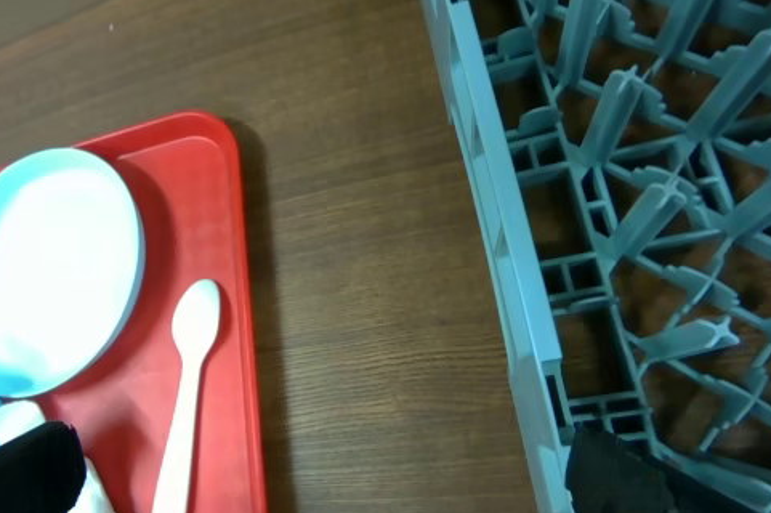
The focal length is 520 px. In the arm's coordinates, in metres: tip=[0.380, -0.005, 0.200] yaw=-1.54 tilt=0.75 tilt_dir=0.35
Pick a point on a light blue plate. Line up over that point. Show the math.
Light blue plate: at (44, 260)
Going straight down, the gripper lands at: (427, 421)
Offset right in the image ≈ -0.283 m
Offset up in the image ≈ 0.113 m
Image right, in the arm's axes = (cos(yaw), sin(yaw)) = (cos(-1.54), sin(-1.54)) = (0.031, -1.000)
Image up, in the arm's axes = (-sin(yaw), cos(yaw)) = (1.000, 0.031)
Move = offset right × image right + offset up × image up = -0.283 × (0.031, -1.000) + 0.113 × (1.000, 0.031) = (0.104, 0.287) m
Goal = tip + move = (0.380, -0.005) + (0.104, 0.287) = (0.484, 0.282) m
Distance to move = √(0.104² + 0.287²) = 0.305 m
Lined up before moving (within 0.02 m)? 0.305 ≥ 0.02, so no
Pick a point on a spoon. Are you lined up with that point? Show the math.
Spoon: at (196, 313)
Going straight down, the gripper lands at: (427, 421)
Offset right in the image ≈ -0.143 m
Offset up in the image ≈ 0.064 m
Image right, in the arm's axes = (cos(yaw), sin(yaw)) = (cos(-1.54), sin(-1.54)) = (0.031, -1.000)
Image up, in the arm's axes = (-sin(yaw), cos(yaw)) = (1.000, 0.031)
Move = offset right × image right + offset up × image up = -0.143 × (0.031, -1.000) + 0.064 × (1.000, 0.031) = (0.060, 0.145) m
Goal = tip + move = (0.380, -0.005) + (0.060, 0.145) = (0.440, 0.140) m
Distance to move = √(0.060² + 0.145²) = 0.157 m
Lined up (within 0.02 m)? 0.157 ≥ 0.02, so no
